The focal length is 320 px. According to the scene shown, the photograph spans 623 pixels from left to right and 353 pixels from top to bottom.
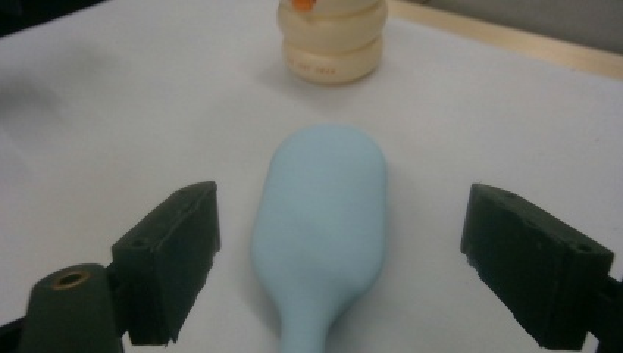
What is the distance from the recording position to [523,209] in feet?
0.257

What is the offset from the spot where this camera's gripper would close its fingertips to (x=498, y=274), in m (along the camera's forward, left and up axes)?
(-0.030, -0.040, -0.017)

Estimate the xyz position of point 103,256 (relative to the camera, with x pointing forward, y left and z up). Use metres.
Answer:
(0.200, 0.130, -0.050)

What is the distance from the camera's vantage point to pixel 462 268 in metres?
0.179

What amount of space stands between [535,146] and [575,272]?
0.692 feet

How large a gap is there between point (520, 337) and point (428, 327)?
4.3 cm

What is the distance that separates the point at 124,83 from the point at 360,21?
248 mm

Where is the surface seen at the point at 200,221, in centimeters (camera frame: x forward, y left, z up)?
(8.4, 2.9, -1.2)

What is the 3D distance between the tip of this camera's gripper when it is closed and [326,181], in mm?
70

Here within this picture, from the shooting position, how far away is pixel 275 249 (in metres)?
0.163

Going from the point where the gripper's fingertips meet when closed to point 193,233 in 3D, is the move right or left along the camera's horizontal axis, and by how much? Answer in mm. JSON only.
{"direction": "left", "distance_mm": 38}

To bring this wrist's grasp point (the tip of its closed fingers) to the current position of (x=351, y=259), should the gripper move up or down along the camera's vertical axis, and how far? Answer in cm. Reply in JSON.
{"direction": "down", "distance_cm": 3.1}

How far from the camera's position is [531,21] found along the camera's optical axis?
167.3 centimetres

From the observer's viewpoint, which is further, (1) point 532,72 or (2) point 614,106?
(1) point 532,72

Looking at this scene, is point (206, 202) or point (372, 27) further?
point (372, 27)

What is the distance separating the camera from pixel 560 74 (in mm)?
291

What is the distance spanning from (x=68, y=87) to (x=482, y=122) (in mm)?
406

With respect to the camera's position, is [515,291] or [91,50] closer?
[515,291]

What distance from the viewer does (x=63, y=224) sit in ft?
0.716

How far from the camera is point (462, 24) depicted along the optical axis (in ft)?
1.385

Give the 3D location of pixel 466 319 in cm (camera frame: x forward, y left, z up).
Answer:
(16.2, -8.0, -7.3)

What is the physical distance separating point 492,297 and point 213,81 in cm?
29.6

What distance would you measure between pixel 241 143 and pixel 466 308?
19.3cm

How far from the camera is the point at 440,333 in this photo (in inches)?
6.24

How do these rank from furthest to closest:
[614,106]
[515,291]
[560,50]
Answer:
[560,50], [614,106], [515,291]

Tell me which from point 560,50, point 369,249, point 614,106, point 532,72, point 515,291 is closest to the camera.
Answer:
point 515,291

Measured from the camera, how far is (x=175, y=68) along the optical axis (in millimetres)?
344
